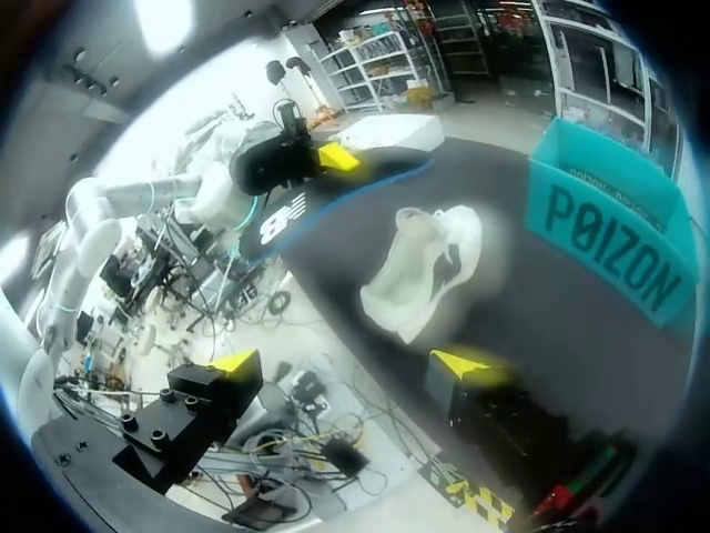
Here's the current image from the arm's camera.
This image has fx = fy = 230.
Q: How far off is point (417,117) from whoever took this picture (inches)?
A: roughly 26.0 inches
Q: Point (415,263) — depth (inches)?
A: roughly 13.3 inches
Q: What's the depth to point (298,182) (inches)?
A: roughly 11.5 inches
